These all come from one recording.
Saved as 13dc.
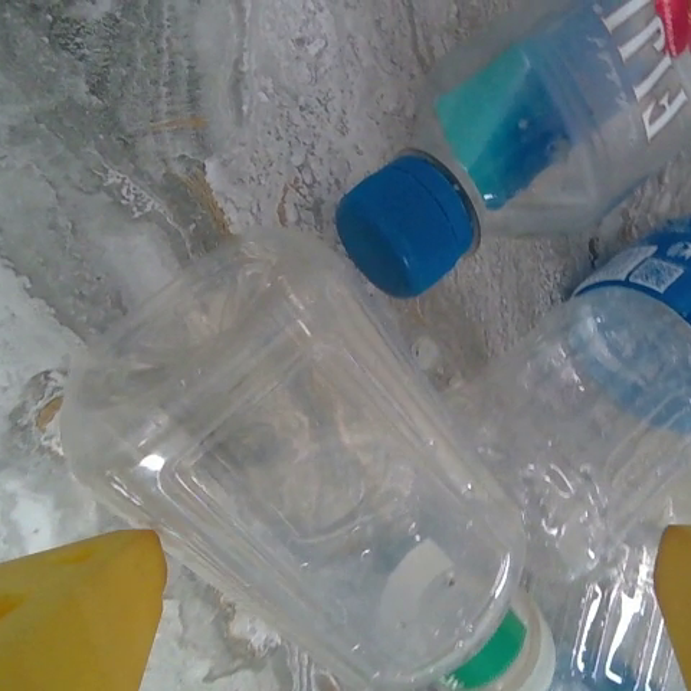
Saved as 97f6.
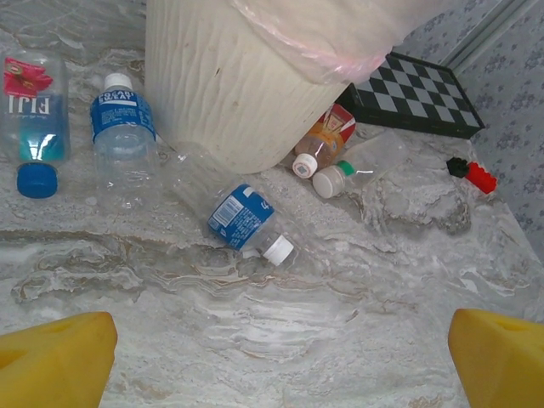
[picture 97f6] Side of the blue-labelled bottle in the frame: left.
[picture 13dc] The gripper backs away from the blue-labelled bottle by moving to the left.
